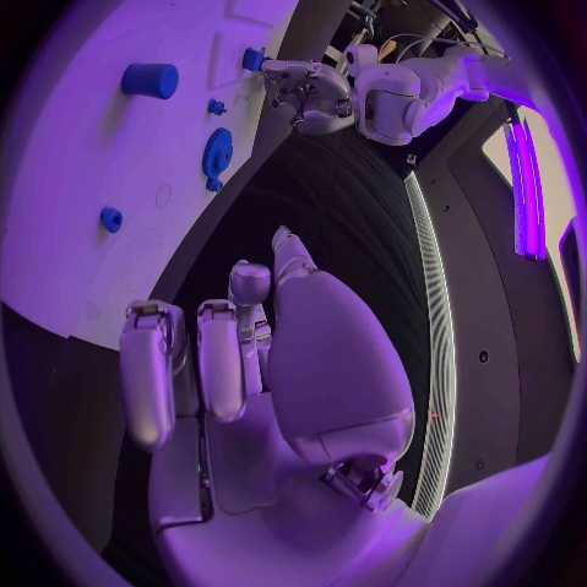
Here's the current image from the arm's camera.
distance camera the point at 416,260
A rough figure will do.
54 in
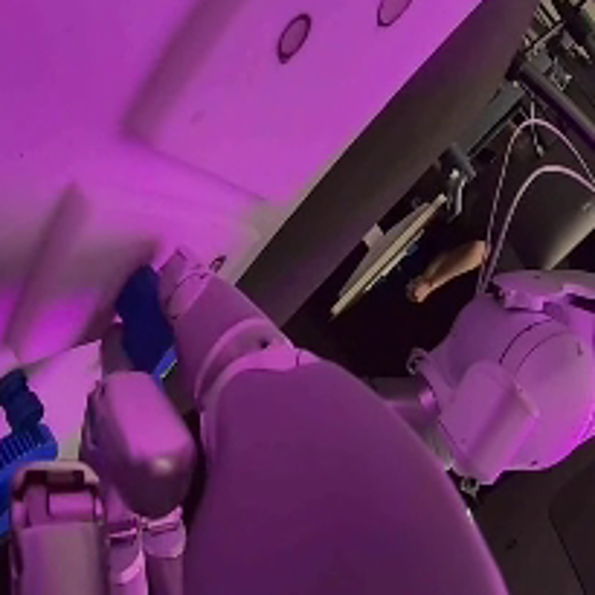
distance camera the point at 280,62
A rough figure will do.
4 in
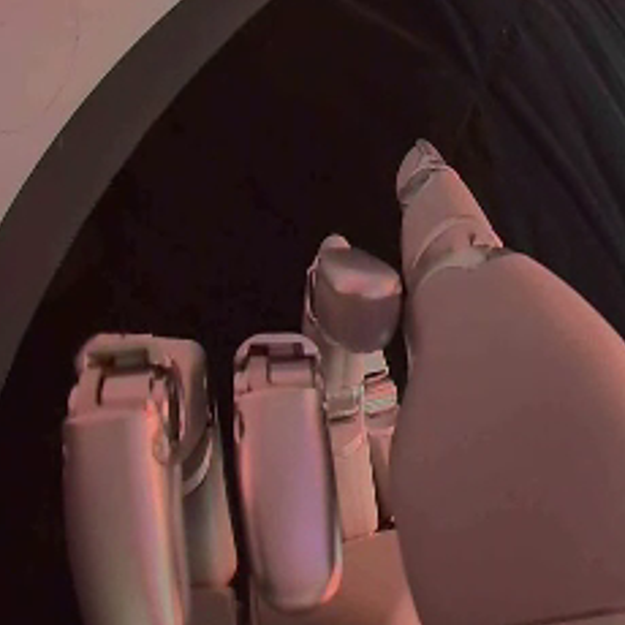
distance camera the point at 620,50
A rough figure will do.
45 in
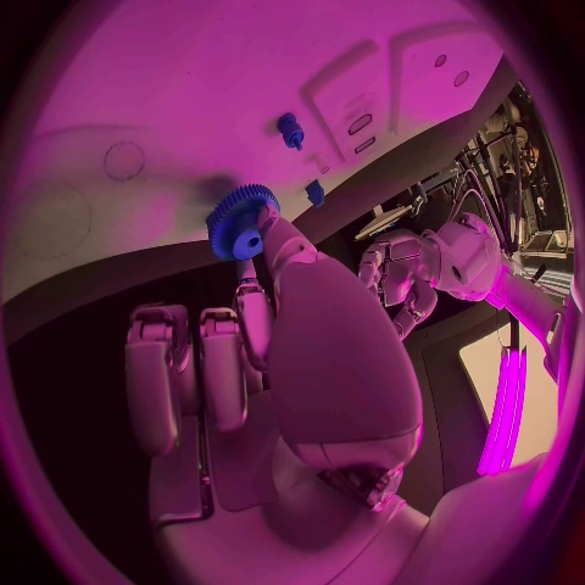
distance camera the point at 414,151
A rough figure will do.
8 in
